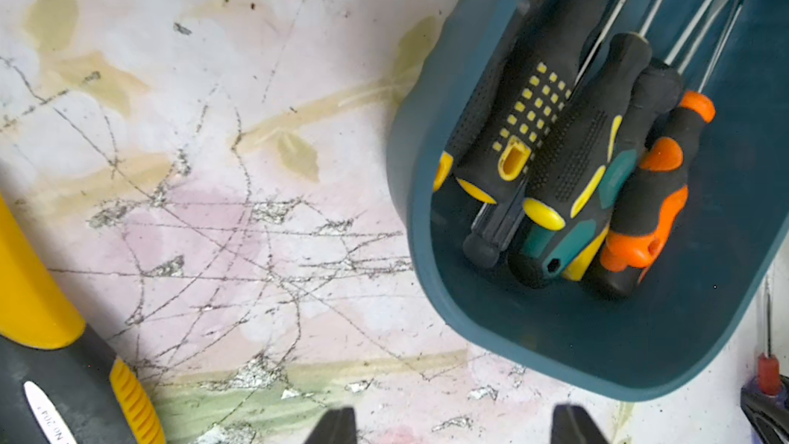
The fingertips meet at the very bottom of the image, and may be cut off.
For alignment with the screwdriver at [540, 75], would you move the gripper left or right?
Right

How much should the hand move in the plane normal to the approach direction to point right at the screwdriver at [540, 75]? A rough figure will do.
1 in right, 1 in up

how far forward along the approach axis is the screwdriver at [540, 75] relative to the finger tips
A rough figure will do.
Approximately 5 in

